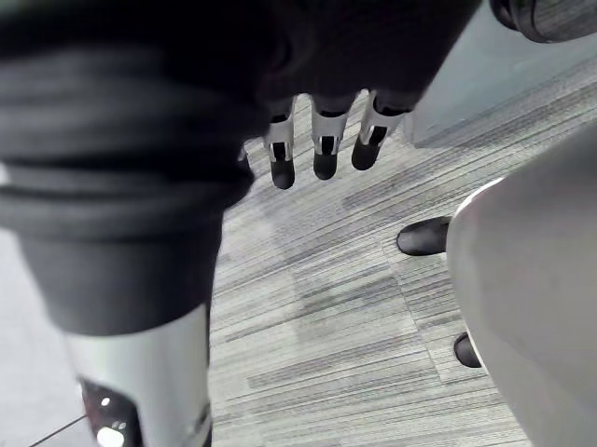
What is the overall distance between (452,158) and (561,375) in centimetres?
50.1

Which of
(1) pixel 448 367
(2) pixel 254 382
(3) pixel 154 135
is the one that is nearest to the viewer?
(3) pixel 154 135

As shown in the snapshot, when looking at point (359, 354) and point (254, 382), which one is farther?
point (254, 382)

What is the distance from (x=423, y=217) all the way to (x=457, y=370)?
318 millimetres

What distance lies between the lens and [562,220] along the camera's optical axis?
137mm

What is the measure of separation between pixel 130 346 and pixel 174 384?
0.045 feet

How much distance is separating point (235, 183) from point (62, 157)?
0.085ft

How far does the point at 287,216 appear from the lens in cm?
70.0

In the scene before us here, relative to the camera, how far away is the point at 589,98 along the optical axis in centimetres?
47.7

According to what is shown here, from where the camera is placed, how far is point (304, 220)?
2.239ft

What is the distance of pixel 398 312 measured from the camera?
60.9 centimetres

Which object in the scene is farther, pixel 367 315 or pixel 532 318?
pixel 367 315

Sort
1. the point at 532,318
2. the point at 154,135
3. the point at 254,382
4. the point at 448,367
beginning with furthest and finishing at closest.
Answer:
the point at 254,382, the point at 448,367, the point at 532,318, the point at 154,135

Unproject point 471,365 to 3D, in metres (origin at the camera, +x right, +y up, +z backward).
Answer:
(0.350, -0.259, -0.548)

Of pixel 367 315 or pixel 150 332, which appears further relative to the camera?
pixel 367 315

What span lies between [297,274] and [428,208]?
32.9cm

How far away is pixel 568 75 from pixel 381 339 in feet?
1.980

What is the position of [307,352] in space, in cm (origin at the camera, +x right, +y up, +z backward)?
(3.9, -29.5, -69.6)

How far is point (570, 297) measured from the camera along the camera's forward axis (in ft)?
0.444

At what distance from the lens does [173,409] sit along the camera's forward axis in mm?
62

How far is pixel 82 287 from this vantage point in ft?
0.160

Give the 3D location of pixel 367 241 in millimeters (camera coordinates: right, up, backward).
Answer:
(169, -19, -625)

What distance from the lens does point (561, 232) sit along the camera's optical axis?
13.7cm
